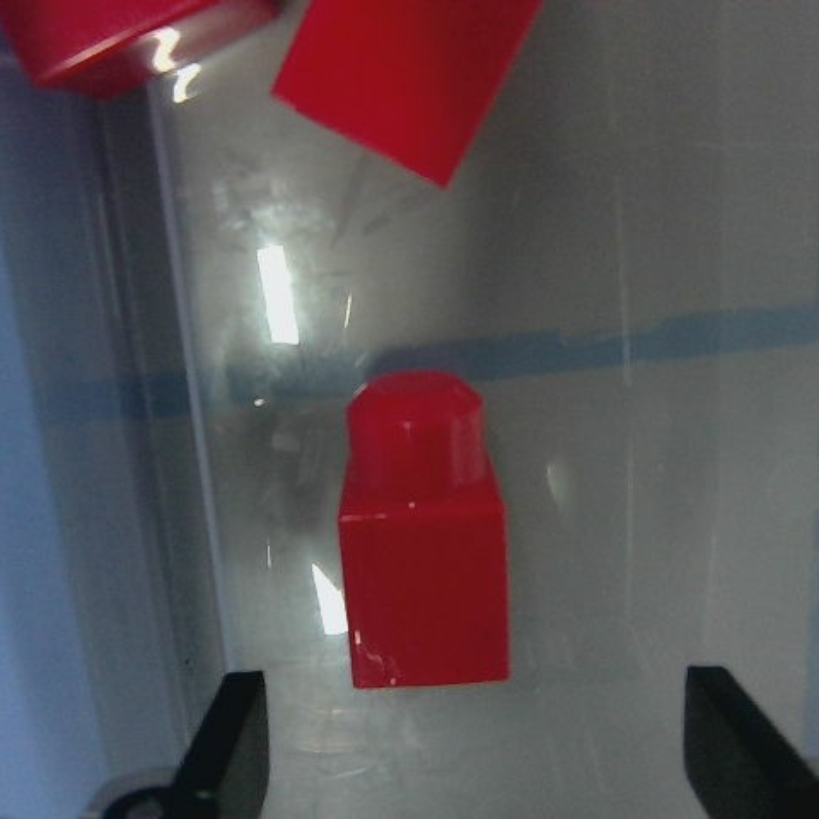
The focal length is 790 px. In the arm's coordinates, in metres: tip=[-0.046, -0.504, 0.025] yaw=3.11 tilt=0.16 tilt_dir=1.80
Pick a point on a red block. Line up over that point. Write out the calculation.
Red block: at (403, 75)
Spot straight below the gripper: (457, 615)
Error right in the image: about -0.011 m
Error up in the image: about 0.116 m
Image right, in the arm's axes = (cos(yaw), sin(yaw)) = (cos(3.11), sin(3.11)) = (-1.000, 0.032)
Image up, in the arm's axes = (-sin(yaw), cos(yaw)) = (-0.032, -1.000)
Move = error right * image right + error up * image up = -0.011 * (-1.000, 0.032) + 0.116 * (-0.032, -1.000) = (0.007, -0.116) m
New position = tip + move = (-0.046, -0.504) + (0.007, -0.116) = (-0.039, -0.620) m
Distance to move = sqrt(0.007^2 + (-0.116)^2) = 0.116 m
Already lined up (within 0.02 m)? 0.116 >= 0.02, so no
